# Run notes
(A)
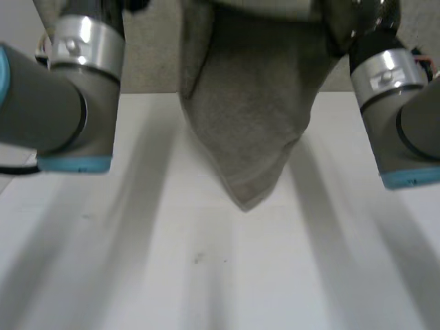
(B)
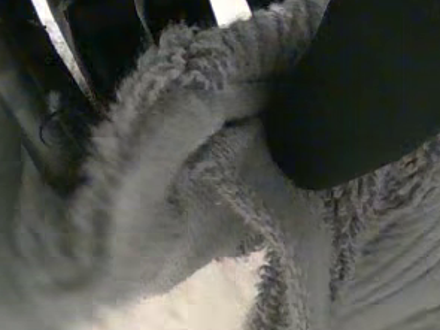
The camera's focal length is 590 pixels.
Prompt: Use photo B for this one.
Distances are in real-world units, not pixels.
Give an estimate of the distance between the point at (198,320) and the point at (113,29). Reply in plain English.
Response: From the point at (198,320) to the point at (113,29) it is 53.3 cm.

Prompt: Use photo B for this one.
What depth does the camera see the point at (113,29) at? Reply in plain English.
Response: The camera's distance to the point at (113,29) comes out to 12.2 cm.

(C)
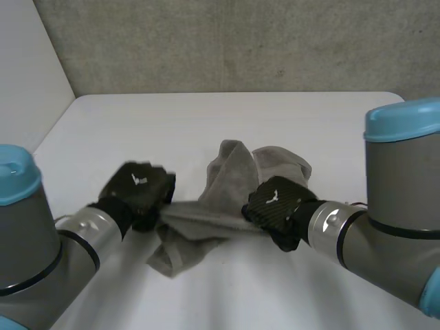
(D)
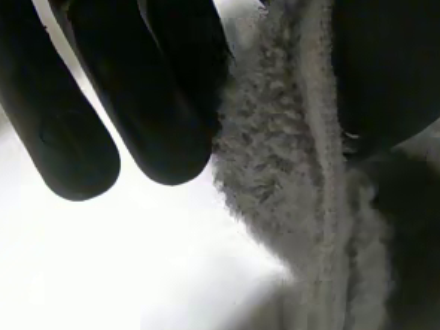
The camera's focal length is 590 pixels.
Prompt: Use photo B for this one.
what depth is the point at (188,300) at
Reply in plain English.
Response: Looking through the camera, the point at (188,300) is about 63.1 cm away.

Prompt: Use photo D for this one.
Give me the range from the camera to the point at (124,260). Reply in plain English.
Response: The estimated depth of the point at (124,260) from the camera is 46.4 cm.

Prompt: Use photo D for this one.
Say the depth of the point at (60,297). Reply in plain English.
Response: From the lens, the point at (60,297) is about 45.1 cm away.

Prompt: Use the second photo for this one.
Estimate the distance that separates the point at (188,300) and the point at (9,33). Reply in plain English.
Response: A string stretched from the point at (188,300) to the point at (9,33) would measure 54.5 cm.

